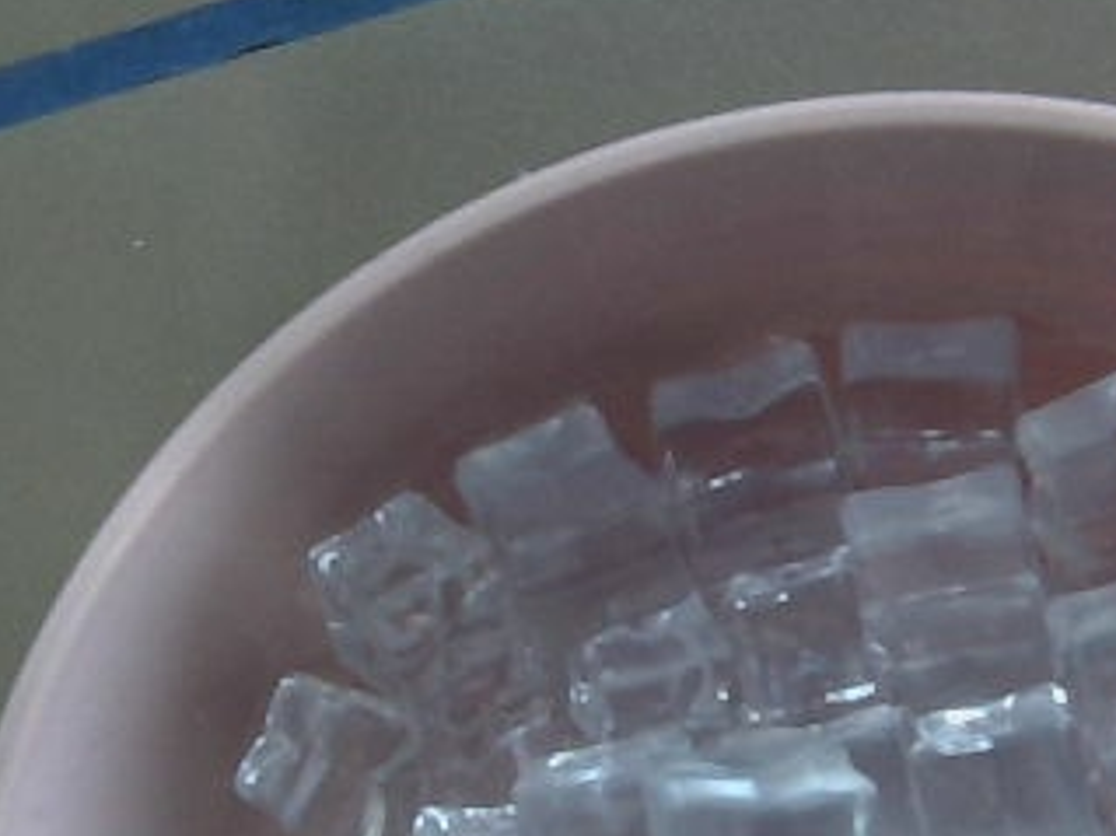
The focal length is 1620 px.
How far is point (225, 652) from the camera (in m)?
0.199
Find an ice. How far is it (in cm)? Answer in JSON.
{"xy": [327, 764], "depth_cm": 21.4}
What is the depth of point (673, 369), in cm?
21.2
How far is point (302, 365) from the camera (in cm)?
17.1
